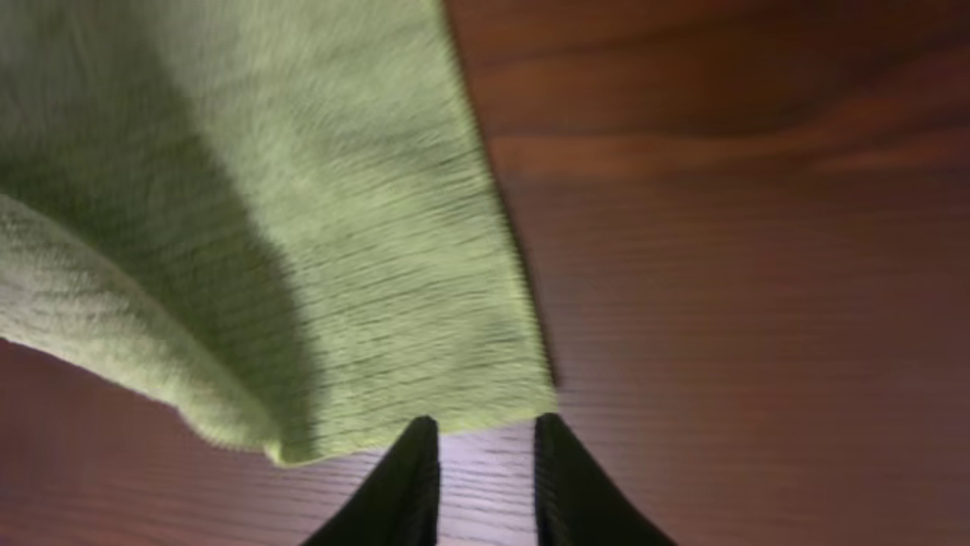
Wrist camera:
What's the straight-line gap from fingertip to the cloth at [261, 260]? 0.159 m.
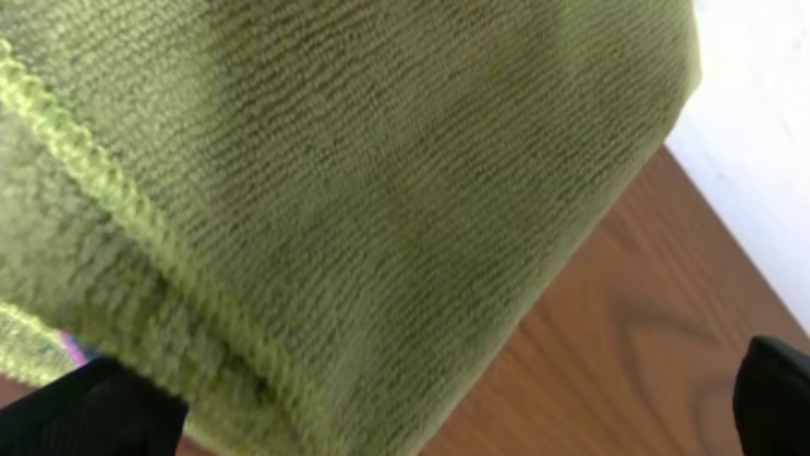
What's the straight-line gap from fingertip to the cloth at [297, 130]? 0.045 m.
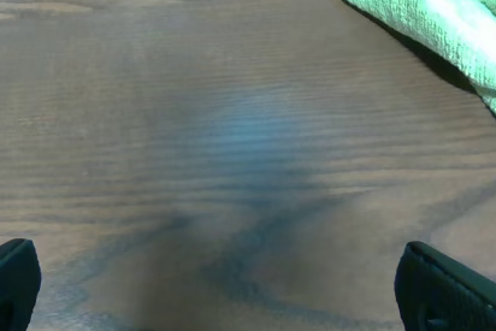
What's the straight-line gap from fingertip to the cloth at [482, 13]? 0.309 m.
